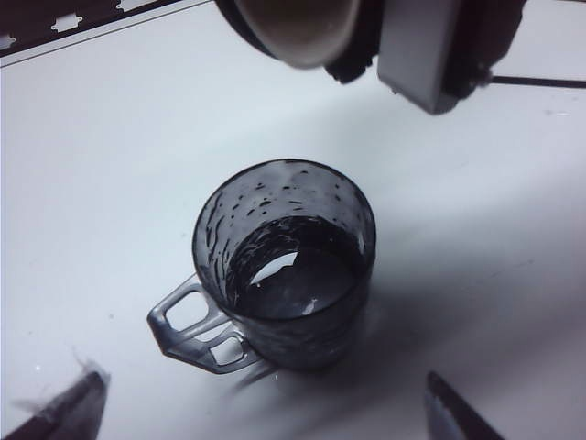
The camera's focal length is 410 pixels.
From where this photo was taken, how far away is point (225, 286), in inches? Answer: Looks like 7.9 in.
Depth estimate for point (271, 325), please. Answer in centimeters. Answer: About 15.2 cm from the camera.
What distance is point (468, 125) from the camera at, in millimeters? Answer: The depth is 314 mm.
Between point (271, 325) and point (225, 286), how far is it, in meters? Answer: roughly 0.055 m
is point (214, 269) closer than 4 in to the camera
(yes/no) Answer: no
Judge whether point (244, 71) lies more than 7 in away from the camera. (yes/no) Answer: yes
